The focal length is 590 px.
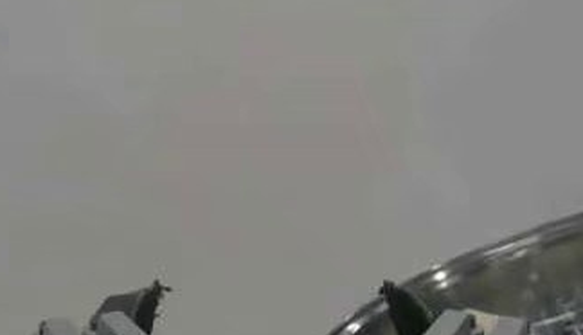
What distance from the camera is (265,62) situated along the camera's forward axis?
0.712m

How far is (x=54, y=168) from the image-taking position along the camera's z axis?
62.5 cm

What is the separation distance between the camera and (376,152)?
73.7 centimetres

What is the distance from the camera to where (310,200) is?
702mm

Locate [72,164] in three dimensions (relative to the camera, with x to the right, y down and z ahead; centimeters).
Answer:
(-24.1, -0.3, 63.1)

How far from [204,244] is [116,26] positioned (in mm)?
269

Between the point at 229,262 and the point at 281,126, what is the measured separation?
0.169m

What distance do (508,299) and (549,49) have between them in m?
0.497

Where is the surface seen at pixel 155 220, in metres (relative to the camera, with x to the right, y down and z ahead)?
(-0.152, 0.059, 0.648)

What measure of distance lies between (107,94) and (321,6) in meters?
0.287

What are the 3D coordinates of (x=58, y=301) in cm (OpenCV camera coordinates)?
(-24.8, 14.2, 60.9)

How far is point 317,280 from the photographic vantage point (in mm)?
691

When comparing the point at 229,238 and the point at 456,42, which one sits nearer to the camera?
the point at 229,238

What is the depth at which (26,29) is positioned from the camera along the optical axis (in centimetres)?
63.5

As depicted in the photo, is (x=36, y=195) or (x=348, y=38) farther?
(x=348, y=38)

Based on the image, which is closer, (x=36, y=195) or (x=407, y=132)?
(x=36, y=195)

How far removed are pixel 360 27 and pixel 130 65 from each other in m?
0.293

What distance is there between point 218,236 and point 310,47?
257mm

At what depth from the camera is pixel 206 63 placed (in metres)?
0.689

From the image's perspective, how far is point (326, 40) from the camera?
29.13 inches

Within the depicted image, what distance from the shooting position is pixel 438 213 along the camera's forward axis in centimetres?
74.9
